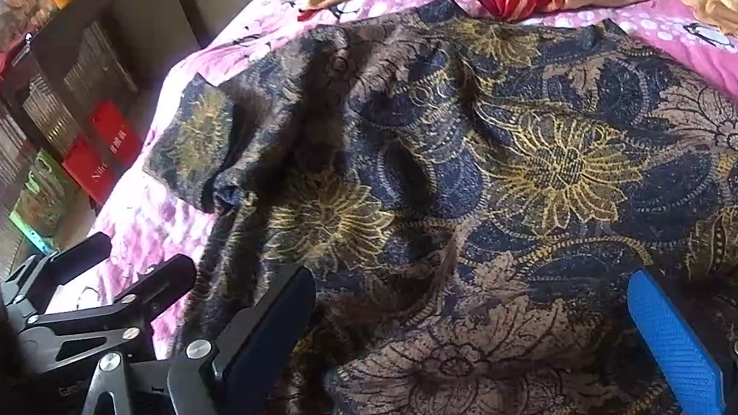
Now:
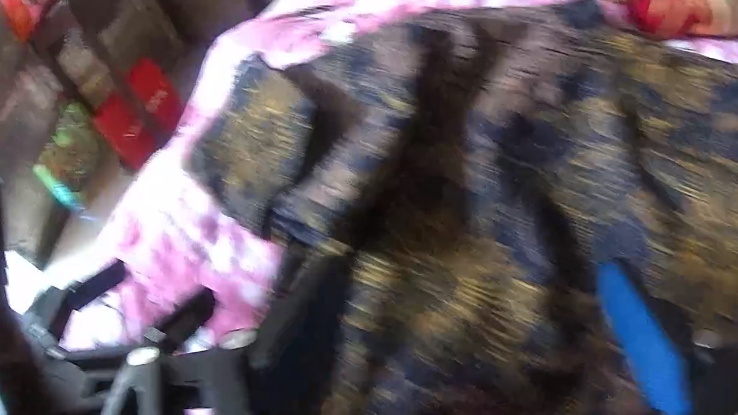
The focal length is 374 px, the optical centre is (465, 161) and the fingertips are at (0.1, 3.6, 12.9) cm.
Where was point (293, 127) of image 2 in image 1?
[224, 124]
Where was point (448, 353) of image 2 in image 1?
[327, 266]
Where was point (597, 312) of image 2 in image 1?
[445, 232]
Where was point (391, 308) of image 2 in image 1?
[292, 243]
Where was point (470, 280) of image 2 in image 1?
[346, 215]
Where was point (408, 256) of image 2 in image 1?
[303, 204]
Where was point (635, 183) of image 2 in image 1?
[469, 128]
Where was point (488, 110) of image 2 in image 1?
[359, 92]
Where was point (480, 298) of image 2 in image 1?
[352, 226]
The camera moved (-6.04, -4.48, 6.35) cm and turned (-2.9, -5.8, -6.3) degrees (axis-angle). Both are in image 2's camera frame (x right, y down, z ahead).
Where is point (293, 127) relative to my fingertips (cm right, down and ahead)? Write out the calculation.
Match in image 1: (224, 124)
Lens distortion: too large to triangulate
Depth ≈ 21.9 cm
Right of the camera ≈ -10.9 cm
Down from the camera ≈ -2.2 cm
Offset = (right, down, depth) − fingertips = (-10.9, -2.2, 21.9) − (0.1, 3.6, 12.9) = (-11.0, -5.8, 9.0) cm
Would closing now pinch that exact spot? no
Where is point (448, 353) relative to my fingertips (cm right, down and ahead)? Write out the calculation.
Match in image 1: (327, 266)
Lens distortion: too large to triangulate
Depth ≈ 16.0 cm
Right of the camera ≈ -0.8 cm
Down from the camera ≈ 9.0 cm
Offset = (right, down, depth) − fingertips = (-0.8, 9.0, 16.0) − (0.1, 3.6, 12.9) = (-0.9, 5.4, 3.1) cm
Would closing now pinch that exact spot? no
